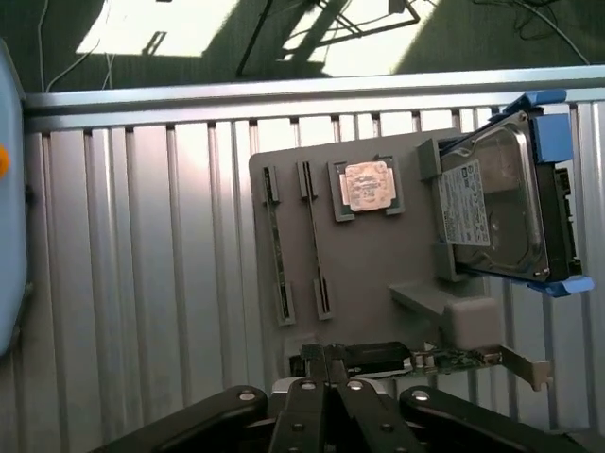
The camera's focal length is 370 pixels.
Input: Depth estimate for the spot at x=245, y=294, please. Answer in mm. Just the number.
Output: 360
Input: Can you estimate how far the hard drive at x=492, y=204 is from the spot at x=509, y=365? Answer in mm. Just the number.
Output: 119
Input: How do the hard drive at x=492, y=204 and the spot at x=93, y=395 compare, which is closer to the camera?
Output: hard drive at x=492, y=204
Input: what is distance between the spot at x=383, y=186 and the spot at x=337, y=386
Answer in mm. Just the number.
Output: 256
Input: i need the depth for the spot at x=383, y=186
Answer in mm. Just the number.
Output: 340
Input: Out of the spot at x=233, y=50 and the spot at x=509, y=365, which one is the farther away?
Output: spot at x=233, y=50
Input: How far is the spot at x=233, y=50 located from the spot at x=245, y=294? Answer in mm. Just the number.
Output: 1050
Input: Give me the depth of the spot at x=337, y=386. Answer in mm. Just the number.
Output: 107
